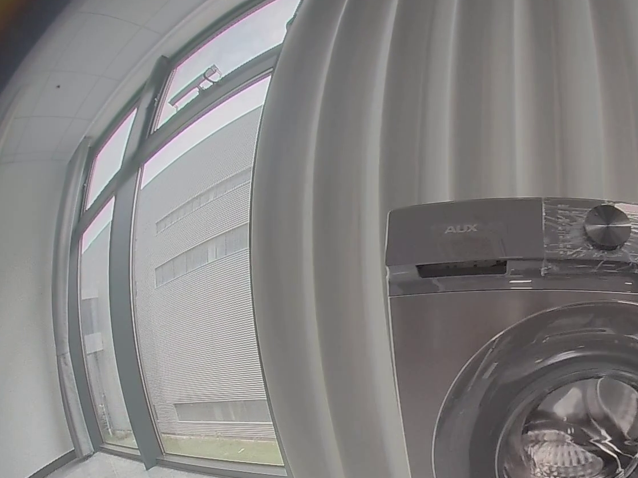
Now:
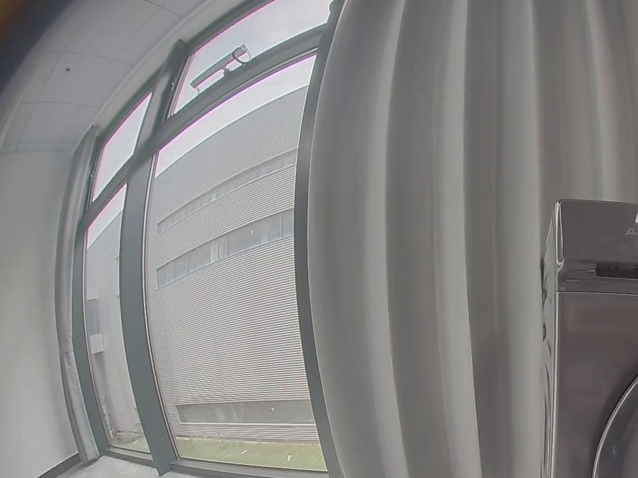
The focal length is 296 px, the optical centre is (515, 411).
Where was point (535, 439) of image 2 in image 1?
hidden
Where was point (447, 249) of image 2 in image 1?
[369, 257]
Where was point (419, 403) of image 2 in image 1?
[350, 402]
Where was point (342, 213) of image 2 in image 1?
[282, 228]
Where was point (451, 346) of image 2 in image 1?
[375, 348]
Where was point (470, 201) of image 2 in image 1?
[387, 210]
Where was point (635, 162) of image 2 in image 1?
[557, 156]
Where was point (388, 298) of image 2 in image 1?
[317, 305]
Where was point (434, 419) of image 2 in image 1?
[365, 417]
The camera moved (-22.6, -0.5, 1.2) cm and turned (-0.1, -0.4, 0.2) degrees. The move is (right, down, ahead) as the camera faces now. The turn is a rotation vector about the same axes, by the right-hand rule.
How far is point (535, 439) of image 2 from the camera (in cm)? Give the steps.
Same point in image 1: hidden, so can't triangulate
Depth ≈ 87.9 cm
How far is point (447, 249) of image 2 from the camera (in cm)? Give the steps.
Same point in image 1: (369, 257)
Lens distortion: too large to triangulate
Depth ≈ 71.0 cm
